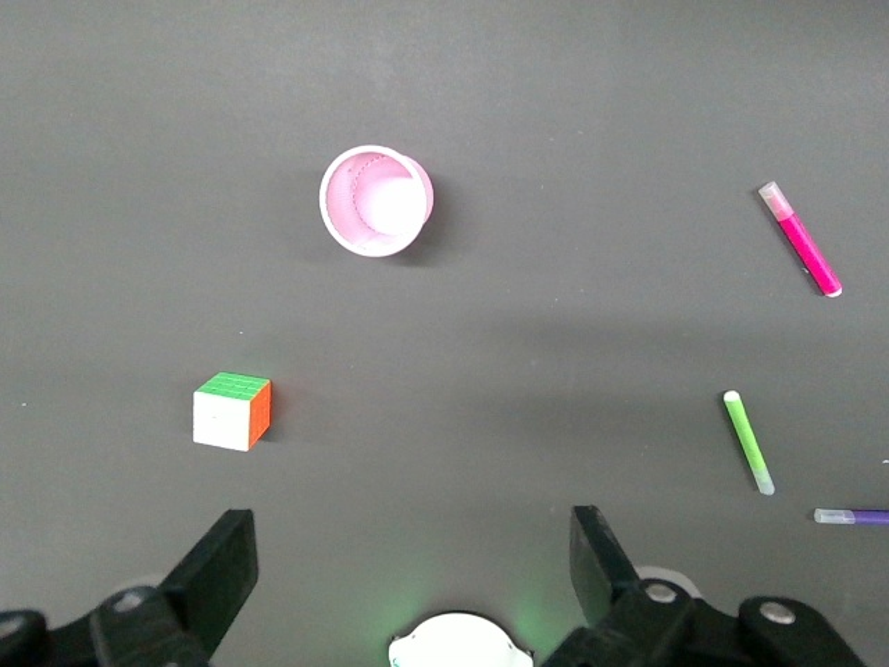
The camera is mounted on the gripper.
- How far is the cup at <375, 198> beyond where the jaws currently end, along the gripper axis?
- 38.3 cm
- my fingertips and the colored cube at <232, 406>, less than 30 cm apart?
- no
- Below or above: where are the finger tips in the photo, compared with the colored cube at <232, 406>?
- below
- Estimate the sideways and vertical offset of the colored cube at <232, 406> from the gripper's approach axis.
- left by 21.5 cm; down by 4.2 cm
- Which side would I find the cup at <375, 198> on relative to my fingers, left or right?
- left
